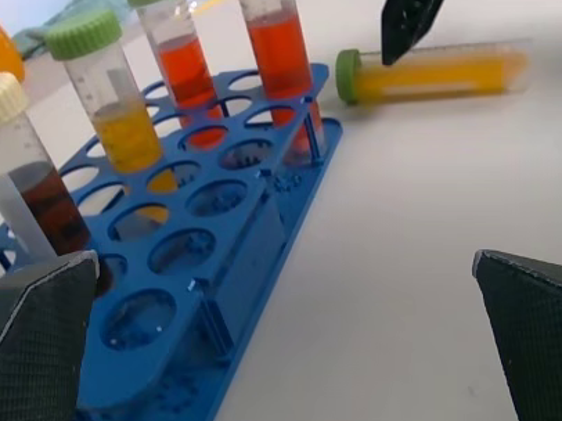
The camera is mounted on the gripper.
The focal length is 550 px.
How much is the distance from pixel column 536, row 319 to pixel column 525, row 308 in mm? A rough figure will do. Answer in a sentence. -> That's roughly 3 mm.
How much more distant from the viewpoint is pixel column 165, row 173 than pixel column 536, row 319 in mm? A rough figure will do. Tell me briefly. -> 187 mm, approximately.
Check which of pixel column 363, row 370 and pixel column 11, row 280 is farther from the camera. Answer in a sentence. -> Pixel column 363, row 370, it's more distant.
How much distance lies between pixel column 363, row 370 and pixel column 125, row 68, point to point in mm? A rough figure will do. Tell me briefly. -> About 170 mm, straight-line.
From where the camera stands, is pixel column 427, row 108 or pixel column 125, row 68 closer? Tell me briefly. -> Going with pixel column 125, row 68.
